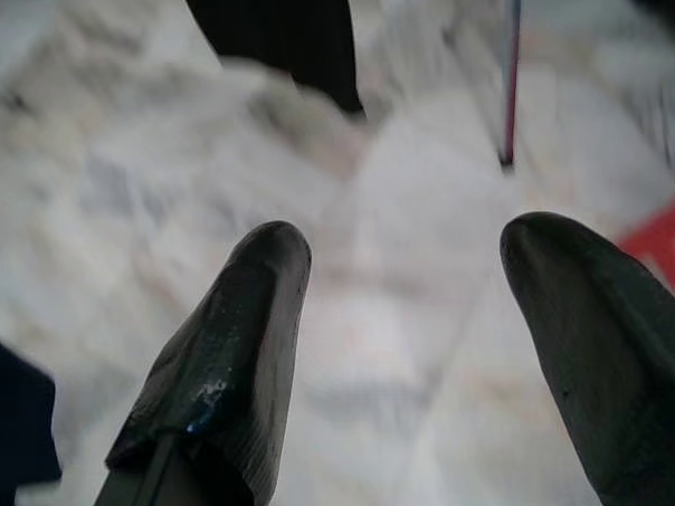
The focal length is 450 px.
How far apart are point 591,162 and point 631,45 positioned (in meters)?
0.349

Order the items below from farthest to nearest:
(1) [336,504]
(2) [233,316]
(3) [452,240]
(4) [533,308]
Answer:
(3) [452,240]
(1) [336,504]
(4) [533,308]
(2) [233,316]

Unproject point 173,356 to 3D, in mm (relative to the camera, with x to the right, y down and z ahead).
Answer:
(-21, 14, 59)

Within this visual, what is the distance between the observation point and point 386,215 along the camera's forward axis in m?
0.842

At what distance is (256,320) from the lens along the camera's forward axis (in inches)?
2.44

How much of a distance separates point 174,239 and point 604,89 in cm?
92.8

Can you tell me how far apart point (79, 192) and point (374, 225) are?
0.597 meters

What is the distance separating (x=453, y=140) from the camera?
2.960 feet

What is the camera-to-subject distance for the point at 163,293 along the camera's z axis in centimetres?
81.2

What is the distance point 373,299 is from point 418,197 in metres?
0.220

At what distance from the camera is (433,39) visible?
1037mm

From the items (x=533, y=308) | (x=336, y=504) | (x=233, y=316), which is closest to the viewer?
(x=233, y=316)

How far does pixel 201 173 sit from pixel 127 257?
21.4 cm

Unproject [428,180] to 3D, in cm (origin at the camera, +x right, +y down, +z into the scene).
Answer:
(17.4, -13.9, 86.7)

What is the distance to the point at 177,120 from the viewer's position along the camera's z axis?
0.971m

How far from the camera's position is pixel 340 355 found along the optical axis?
2.440 ft

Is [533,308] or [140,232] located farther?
[140,232]

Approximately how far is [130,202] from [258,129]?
29.6 centimetres

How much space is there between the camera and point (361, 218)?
84.0cm

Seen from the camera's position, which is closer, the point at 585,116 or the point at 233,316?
the point at 233,316

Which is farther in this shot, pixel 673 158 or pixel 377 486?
pixel 673 158

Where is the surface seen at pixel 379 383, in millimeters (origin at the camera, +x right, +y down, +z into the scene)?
(66, 209, 719)

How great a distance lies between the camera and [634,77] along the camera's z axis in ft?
3.122
